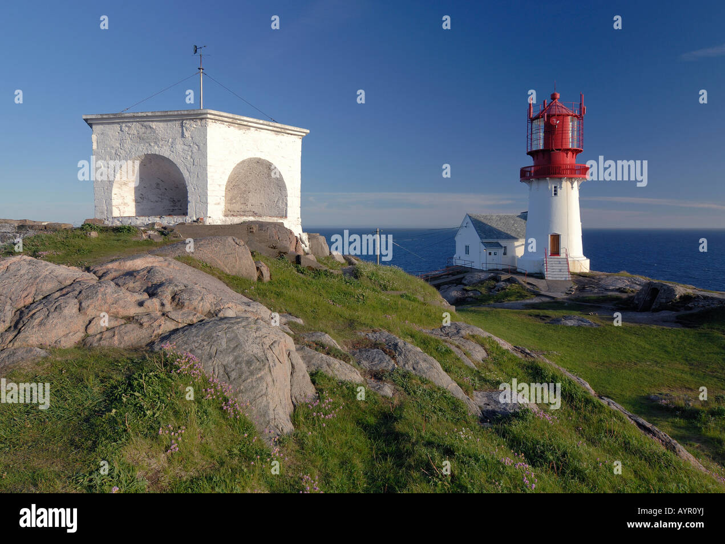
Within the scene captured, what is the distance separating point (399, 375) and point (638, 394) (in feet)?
31.8

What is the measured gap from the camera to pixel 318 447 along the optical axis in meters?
6.00

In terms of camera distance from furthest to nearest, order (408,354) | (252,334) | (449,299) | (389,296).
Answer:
1. (449,299)
2. (389,296)
3. (408,354)
4. (252,334)

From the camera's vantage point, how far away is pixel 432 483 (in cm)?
545

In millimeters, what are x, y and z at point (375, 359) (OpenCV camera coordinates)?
(307, 2056, 9563)

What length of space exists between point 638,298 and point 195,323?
1190 inches

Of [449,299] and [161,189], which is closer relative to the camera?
[161,189]

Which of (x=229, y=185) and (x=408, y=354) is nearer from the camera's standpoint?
(x=408, y=354)

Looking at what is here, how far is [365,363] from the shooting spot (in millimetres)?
9359

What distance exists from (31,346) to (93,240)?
999 centimetres

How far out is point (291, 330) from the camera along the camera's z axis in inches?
383

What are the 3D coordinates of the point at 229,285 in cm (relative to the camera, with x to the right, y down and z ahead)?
(-399, 40, 1227)

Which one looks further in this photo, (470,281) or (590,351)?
(470,281)

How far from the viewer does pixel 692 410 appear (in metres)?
11.9

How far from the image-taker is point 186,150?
17251 mm

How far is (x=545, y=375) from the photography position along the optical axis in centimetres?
1167

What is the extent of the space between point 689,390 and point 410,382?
38.1ft

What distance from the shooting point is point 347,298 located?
48.5 feet

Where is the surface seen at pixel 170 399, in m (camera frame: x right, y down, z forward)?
(-2.66, 1.77, 5.65)

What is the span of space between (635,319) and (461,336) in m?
16.9

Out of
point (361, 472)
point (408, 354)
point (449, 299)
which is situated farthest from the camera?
point (449, 299)

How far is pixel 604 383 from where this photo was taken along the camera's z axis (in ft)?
47.6
